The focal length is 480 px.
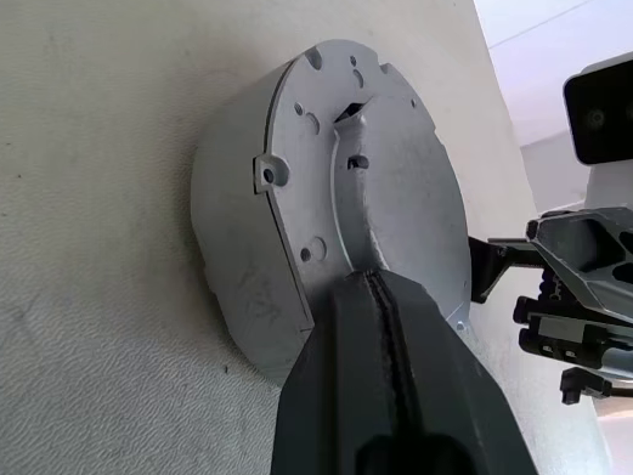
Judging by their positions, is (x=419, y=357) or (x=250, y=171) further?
(x=250, y=171)

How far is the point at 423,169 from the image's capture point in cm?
13.6

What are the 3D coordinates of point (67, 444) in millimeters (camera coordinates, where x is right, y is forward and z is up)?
(-47, 89, -39)

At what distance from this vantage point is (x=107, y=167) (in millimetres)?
111

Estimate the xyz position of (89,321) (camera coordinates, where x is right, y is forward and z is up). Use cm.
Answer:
(-4.7, 9.8, -1.8)

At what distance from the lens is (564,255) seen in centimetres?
12.5

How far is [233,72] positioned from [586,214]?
114 mm

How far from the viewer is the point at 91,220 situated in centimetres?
10.4

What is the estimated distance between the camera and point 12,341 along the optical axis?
86 millimetres

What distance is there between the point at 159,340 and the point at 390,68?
0.10 meters

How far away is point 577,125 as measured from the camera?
0.20m

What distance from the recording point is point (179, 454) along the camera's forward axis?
0.11 m

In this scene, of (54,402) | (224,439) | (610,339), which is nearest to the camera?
(54,402)

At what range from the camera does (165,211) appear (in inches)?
4.75

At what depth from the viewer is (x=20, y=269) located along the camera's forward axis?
90mm

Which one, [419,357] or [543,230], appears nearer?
[419,357]

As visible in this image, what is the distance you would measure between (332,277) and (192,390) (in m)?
0.04

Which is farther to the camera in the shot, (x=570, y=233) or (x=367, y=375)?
(x=570, y=233)

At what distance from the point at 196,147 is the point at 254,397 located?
0.07 m

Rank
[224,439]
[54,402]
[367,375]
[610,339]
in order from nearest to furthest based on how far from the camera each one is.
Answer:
[367,375] → [54,402] → [224,439] → [610,339]

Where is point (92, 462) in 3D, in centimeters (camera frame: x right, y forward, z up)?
(-4.4, 9.2, -4.4)

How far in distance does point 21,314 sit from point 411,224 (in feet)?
0.29

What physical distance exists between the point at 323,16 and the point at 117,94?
138 millimetres
